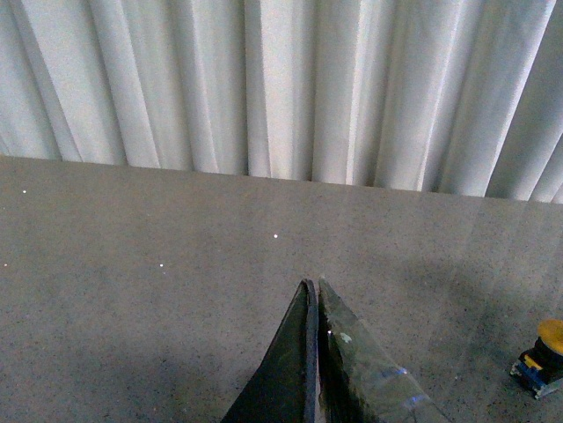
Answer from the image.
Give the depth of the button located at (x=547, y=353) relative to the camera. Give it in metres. I'd estimate 0.309 metres.
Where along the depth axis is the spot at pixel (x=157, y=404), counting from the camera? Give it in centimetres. Somewhere near 31.8 centimetres.
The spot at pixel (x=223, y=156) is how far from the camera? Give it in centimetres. About 73.4 centimetres.
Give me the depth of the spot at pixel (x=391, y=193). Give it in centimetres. I'd say 69.6 centimetres.
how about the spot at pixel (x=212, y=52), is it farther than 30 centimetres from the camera yes
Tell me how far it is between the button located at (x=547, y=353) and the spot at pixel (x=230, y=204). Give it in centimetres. Approximately 49.5 centimetres.
